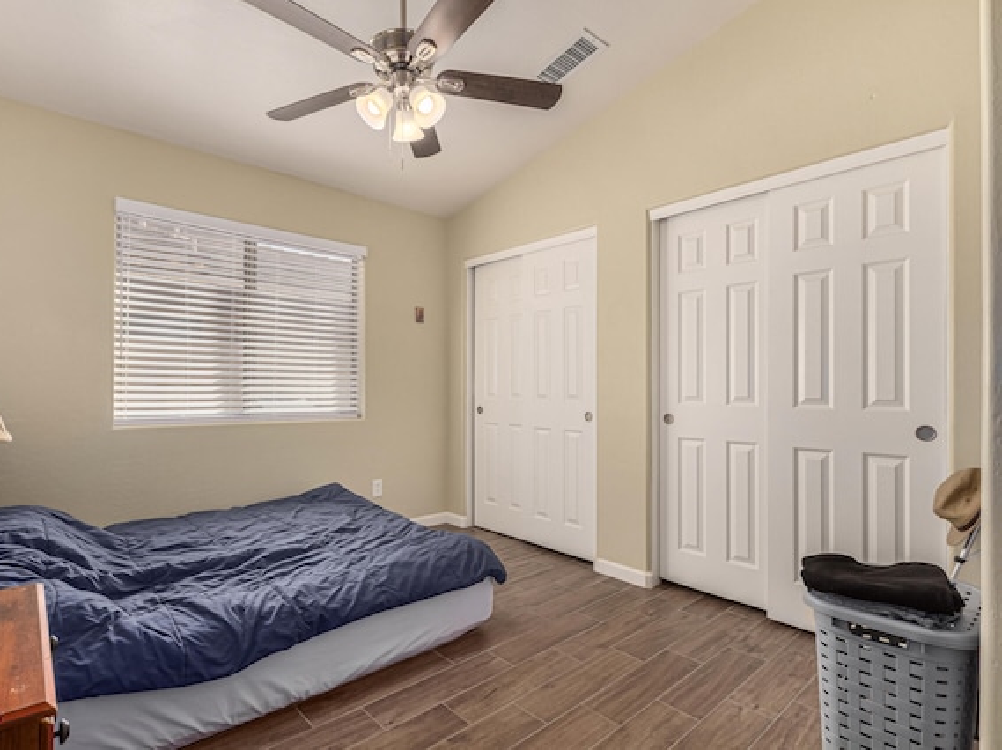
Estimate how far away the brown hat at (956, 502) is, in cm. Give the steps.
Endpoints: (956, 470), (956, 546)
True size ~ 22.6 cm
Size in the image = 546 - 470 = 76 px
Focal length ~ 520 px
Depth = focal length * true size / size in the image = 520 * 22.6 / 76 = 154.6 cm
